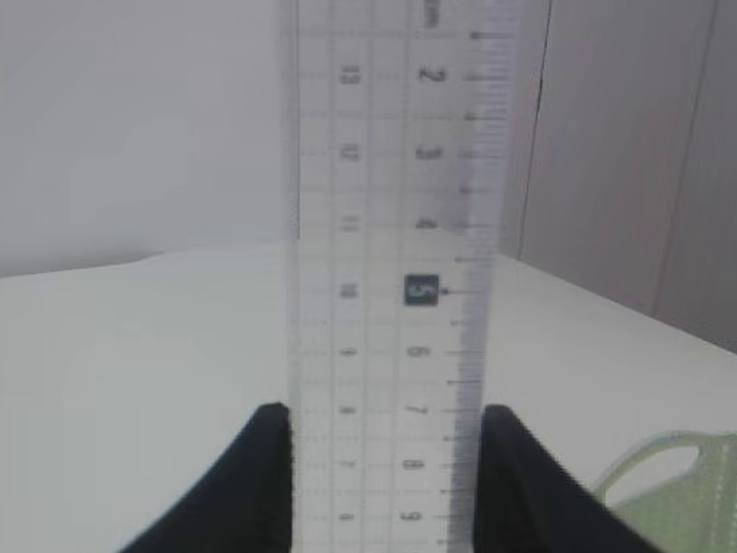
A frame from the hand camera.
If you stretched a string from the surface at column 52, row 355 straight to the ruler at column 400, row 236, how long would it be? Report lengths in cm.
55.9
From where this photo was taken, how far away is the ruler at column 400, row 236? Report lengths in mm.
99
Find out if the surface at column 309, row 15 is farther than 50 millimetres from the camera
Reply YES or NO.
YES
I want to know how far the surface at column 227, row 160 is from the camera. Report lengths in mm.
861
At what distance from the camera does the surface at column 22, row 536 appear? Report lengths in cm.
38.2
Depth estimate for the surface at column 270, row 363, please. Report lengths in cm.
58.6
